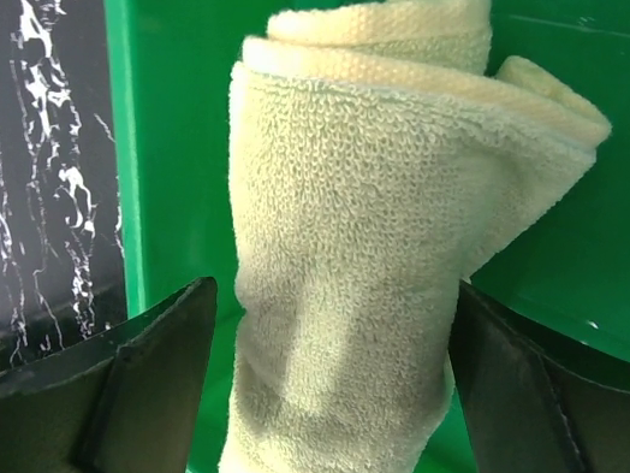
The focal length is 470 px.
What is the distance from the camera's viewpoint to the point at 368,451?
0.415 ft

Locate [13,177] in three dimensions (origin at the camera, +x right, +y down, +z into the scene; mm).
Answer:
(-204, -40, 324)

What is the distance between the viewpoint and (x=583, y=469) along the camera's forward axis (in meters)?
0.066

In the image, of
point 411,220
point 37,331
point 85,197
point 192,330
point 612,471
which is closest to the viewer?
point 612,471

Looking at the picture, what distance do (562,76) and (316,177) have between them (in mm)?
70

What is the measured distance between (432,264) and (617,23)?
7.2 centimetres

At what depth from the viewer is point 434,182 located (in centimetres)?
9.7

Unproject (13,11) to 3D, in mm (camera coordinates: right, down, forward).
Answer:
(-162, -121, 254)

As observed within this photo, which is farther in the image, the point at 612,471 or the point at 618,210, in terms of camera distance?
the point at 618,210

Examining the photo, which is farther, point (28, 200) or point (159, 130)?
point (28, 200)

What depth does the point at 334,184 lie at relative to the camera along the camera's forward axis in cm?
10.2

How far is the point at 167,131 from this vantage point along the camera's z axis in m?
0.137

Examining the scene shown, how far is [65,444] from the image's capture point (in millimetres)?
67

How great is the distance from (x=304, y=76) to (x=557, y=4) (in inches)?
2.68

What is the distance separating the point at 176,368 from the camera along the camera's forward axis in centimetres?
11.2

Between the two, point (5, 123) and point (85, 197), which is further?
point (5, 123)

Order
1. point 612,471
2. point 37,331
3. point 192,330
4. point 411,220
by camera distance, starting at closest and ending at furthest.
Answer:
point 612,471 < point 411,220 < point 192,330 < point 37,331

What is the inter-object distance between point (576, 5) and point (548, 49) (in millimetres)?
11

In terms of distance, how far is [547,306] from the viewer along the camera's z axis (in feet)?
0.458

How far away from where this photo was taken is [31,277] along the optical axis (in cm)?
36.5

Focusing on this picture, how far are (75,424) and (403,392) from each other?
0.077 meters

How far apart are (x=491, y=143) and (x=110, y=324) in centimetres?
29.1

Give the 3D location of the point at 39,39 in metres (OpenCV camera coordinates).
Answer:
(-0.146, -0.104, 0.250)
